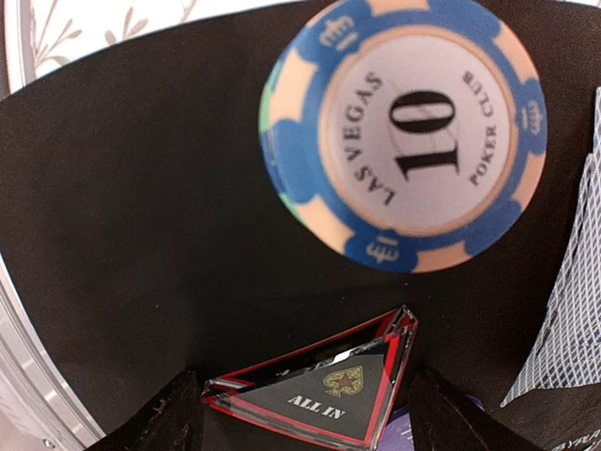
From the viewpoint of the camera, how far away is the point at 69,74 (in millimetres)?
57

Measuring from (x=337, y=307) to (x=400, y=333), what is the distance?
1.9 cm

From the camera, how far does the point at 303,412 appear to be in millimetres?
88

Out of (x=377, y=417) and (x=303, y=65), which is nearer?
(x=303, y=65)

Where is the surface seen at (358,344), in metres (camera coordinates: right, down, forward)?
(0.015, 0.031, 0.079)

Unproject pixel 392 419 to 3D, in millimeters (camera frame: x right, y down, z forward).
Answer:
(31, 67, 94)

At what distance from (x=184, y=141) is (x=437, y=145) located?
0.167ft

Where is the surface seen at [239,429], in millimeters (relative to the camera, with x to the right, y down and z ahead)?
(-22, 74, 98)

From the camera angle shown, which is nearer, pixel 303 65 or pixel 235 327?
pixel 303 65

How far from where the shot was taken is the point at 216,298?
77mm

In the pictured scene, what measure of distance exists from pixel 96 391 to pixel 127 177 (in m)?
0.08

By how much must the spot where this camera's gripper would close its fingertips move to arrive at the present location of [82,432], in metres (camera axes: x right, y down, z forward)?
(-0.127, 0.066, 0.031)

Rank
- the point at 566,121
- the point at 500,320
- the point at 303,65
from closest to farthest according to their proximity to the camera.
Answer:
the point at 303,65
the point at 566,121
the point at 500,320

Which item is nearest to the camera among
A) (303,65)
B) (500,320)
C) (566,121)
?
(303,65)

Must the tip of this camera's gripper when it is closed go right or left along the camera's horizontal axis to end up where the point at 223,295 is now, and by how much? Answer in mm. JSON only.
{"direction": "left", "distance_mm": 21}

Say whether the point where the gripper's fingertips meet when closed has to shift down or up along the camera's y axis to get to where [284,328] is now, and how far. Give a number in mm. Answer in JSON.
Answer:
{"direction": "up", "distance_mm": 25}

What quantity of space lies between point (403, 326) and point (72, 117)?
0.325 ft

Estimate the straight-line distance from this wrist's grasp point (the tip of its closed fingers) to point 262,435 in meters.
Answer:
0.03

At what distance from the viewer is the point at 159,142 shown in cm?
6.4

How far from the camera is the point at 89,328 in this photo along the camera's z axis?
0.265ft

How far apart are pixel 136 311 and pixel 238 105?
61mm

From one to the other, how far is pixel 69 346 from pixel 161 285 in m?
0.05

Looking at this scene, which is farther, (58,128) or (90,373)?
(90,373)

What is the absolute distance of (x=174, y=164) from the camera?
0.07 meters

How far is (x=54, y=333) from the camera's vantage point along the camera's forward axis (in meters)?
0.08

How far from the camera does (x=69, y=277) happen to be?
7.5 cm

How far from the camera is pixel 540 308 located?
78mm
